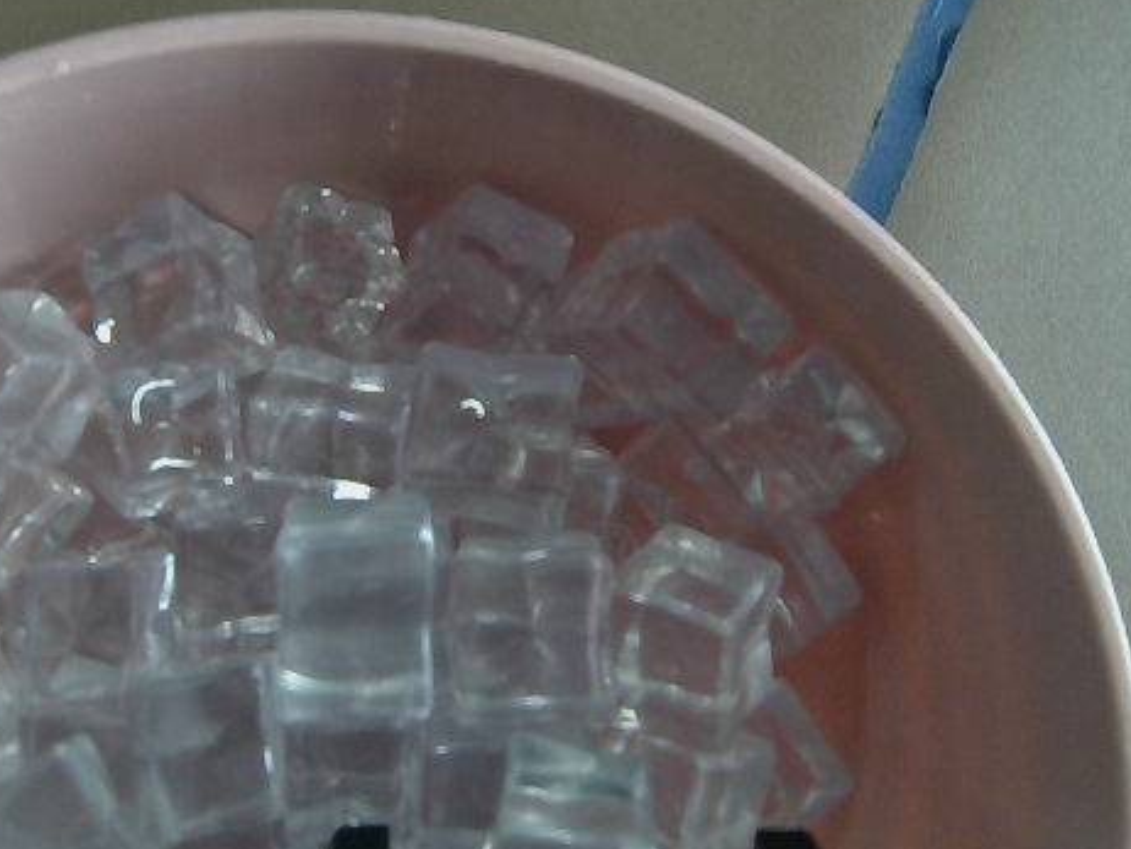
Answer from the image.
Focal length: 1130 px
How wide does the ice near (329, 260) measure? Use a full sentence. The true width of the ice near (329, 260) is 2.4 centimetres.
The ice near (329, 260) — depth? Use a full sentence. The camera is separated from the ice near (329, 260) by 18.1 centimetres.
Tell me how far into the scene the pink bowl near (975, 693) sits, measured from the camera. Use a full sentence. Along the camera's viewing axis, the pink bowl near (975, 693) is 16.3 centimetres out.
